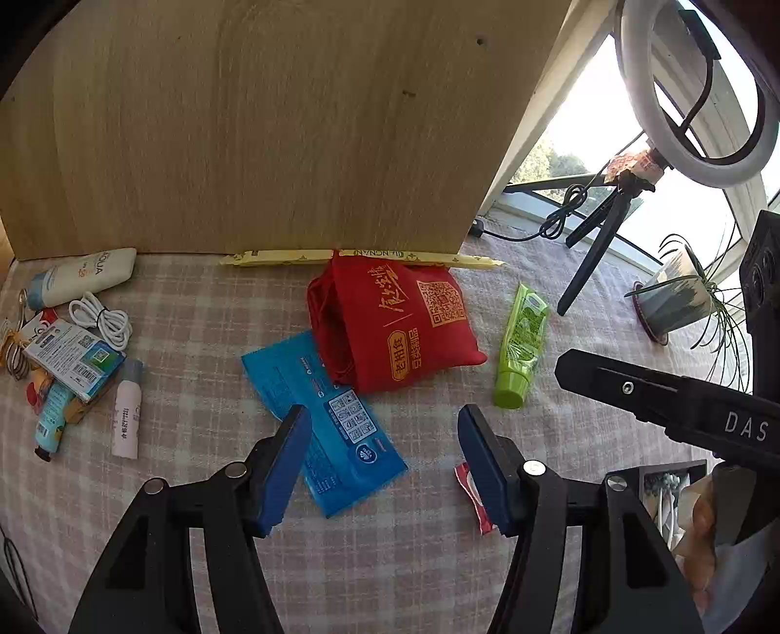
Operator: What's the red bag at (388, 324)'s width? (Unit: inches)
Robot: 4.4
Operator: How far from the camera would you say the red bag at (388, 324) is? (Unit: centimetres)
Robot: 19.4
